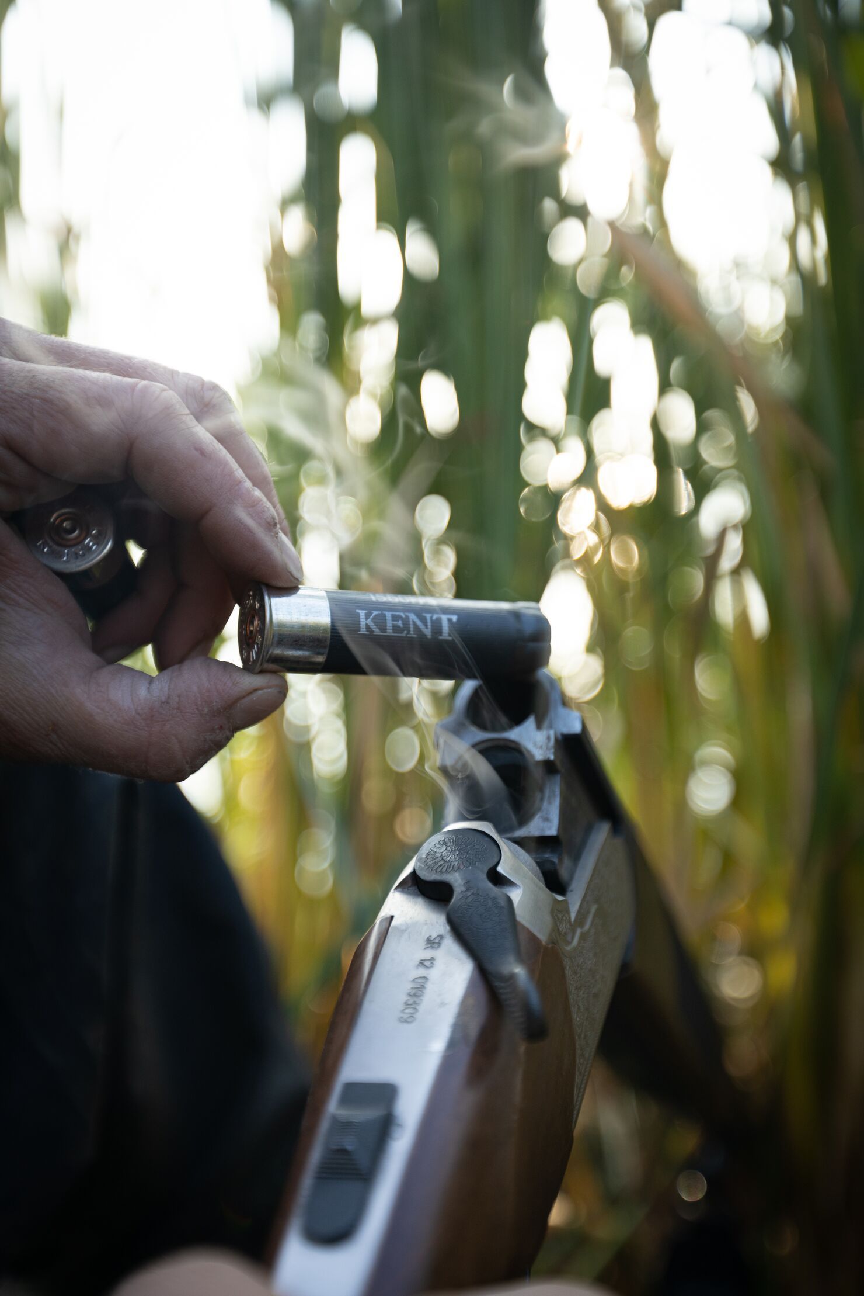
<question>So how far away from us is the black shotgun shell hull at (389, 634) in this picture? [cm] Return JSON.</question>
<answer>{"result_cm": 26}</answer>
